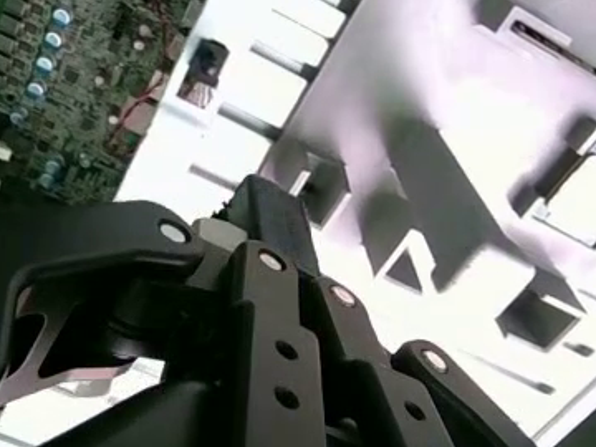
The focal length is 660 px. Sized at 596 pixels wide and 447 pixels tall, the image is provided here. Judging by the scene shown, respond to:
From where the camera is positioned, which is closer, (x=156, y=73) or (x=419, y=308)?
(x=156, y=73)

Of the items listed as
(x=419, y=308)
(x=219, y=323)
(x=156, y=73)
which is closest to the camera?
(x=219, y=323)

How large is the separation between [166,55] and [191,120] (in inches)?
5.56

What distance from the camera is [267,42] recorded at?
0.355 m

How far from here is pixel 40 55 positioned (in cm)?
32.7

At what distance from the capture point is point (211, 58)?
18.8 cm

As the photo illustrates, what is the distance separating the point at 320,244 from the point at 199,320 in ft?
0.988

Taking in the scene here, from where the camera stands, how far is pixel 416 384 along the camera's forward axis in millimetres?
108

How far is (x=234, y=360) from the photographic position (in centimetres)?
9.1

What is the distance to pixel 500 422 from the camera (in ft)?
0.376

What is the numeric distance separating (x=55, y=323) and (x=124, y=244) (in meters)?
0.017

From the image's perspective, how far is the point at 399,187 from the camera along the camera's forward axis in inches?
15.57

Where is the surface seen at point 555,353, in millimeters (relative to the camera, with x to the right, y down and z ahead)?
(177, 91, 474)

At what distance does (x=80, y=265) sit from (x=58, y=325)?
0.012 meters

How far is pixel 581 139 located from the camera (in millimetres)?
379

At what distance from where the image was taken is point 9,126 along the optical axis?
33.9 cm

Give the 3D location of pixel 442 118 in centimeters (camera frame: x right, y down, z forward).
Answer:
(7.9, -5.7, 37.7)

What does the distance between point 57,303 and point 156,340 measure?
0.069 ft

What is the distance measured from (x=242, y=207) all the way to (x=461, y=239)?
0.143m

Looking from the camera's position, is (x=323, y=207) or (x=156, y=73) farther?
(x=323, y=207)

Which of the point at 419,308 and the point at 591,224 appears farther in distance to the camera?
the point at 419,308

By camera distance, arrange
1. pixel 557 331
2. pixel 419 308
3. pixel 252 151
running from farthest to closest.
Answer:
1. pixel 419 308
2. pixel 557 331
3. pixel 252 151

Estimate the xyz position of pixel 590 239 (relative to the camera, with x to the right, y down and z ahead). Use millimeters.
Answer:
(169, 10, 405)
